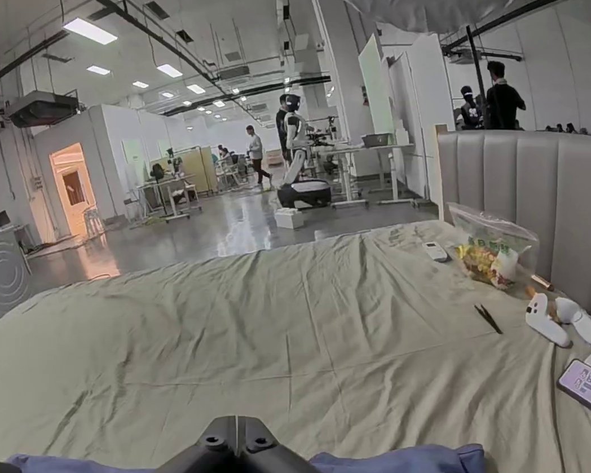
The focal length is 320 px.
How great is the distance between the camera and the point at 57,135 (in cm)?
597.0

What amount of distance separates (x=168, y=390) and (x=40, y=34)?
25.016 ft

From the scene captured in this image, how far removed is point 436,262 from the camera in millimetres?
875

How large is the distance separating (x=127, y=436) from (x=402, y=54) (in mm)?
4119

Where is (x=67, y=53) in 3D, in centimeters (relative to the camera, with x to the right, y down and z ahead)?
(-501.8, -461.2, 550.2)

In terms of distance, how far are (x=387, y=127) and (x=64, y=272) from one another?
4.810 meters

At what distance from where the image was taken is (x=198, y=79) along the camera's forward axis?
7.009 m

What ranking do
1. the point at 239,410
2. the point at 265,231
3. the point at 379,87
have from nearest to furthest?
the point at 239,410 < the point at 265,231 < the point at 379,87

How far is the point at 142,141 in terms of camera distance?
6960 millimetres

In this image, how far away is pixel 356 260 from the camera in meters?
0.992

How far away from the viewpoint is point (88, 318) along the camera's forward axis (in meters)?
0.839

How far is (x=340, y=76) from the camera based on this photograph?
18.266 ft

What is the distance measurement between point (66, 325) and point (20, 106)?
22.672ft

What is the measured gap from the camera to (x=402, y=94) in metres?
3.713

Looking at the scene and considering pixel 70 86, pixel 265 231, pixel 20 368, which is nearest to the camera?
pixel 20 368

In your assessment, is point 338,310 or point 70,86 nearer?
point 338,310

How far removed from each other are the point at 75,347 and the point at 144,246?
3.736 metres

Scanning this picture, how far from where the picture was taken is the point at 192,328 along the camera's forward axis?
707 mm

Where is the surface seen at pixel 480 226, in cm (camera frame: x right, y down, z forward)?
(40.9, -3.4, 64.3)

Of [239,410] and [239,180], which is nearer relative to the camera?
[239,410]

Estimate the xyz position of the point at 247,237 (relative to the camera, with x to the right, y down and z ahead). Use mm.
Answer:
(-522, 9, 3506)

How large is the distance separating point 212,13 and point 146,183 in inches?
177.82

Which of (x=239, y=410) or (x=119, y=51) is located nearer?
(x=239, y=410)
